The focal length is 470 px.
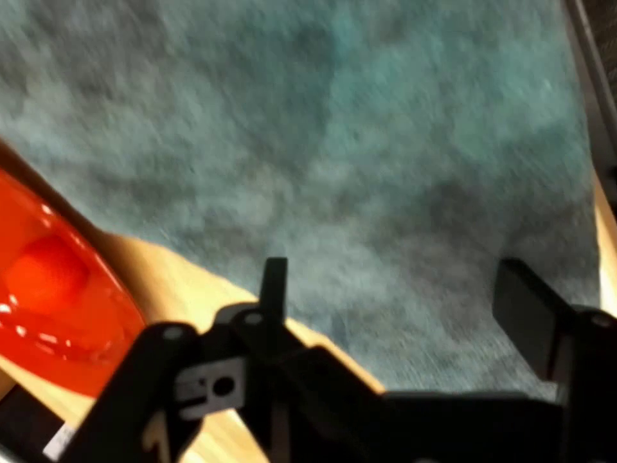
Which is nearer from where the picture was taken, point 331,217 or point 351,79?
point 351,79

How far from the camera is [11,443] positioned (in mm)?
2109

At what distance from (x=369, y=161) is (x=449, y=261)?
0.048 metres

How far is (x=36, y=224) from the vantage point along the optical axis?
29.1 cm

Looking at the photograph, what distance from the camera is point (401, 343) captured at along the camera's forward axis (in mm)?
200

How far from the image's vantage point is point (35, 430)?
2.196 m

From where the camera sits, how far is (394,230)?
0.572ft

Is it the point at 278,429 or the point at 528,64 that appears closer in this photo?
the point at 278,429

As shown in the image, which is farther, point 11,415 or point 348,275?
point 11,415

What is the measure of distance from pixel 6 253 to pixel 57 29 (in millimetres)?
238

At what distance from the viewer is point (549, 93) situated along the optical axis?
0.439 feet

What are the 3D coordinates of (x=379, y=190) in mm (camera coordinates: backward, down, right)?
(-167, -15, 25)

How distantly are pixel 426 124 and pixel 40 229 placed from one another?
9.92 inches

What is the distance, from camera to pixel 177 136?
0.575 ft

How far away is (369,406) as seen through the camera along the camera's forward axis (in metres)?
0.082

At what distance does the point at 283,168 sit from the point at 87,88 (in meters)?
0.077

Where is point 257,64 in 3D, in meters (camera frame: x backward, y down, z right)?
(-0.152, -0.054, -0.016)
